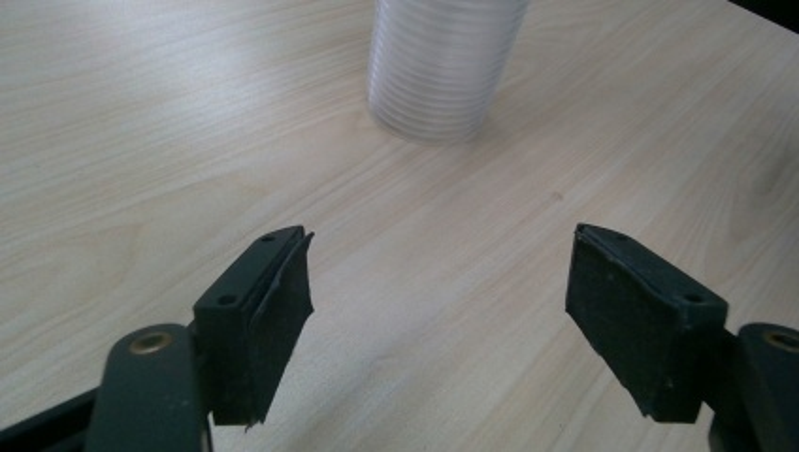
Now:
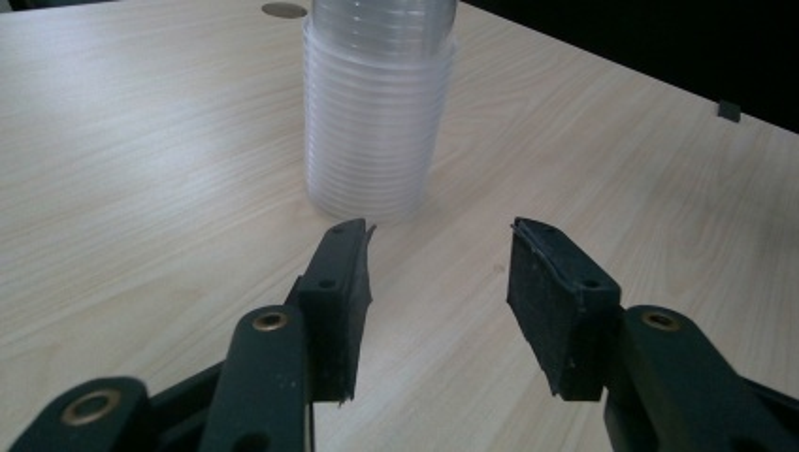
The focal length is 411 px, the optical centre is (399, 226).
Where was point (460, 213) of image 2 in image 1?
[521, 138]
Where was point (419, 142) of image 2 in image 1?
[492, 54]
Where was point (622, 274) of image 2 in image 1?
[685, 213]
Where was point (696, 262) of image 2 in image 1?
[765, 210]
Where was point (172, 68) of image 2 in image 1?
out of view
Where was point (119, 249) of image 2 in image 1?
[188, 143]
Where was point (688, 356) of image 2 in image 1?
on the gripper
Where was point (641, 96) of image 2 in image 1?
[729, 29]
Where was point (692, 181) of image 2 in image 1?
[774, 126]
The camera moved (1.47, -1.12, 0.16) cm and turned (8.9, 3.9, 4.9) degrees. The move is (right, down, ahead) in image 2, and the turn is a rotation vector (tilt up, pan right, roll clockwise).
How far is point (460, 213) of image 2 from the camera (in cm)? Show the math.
Same point in image 1: (521, 138)
Lens distortion: small
Corrected for the turn = (521, 138) rotated by (-8.9, -3.9, -4.9) degrees = (484, 196)
Shift in x = 484 - 460 = 24 px
Pixels from centre = 484 - 399 = 85 px
Depth = (focal length × move right - pixels from centre × move ahead) / shift = (411 × 1.47 - 85 × 0.16) / 24 = (604.17 - 13.6) / 24 = 590.57 / 24 = 24.6 cm
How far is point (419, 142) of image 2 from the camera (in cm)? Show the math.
Same point in image 1: (492, 54)
Lens distortion: small
Corrected for the turn = (492, 54) rotated by (-8.9, -3.9, -4.9) degrees = (448, 121)
Shift in x = 448 - 419 = 29 px
Pixels from centre = 448 - 399 = 49 px
Depth = (focal length × move right - pixels from centre × move ahead) / shift = (411 × 1.47 - 49 × 0.16) / 29 = (604.17 - 7.84) / 29 = 596.33 / 29 = 20.6 cm
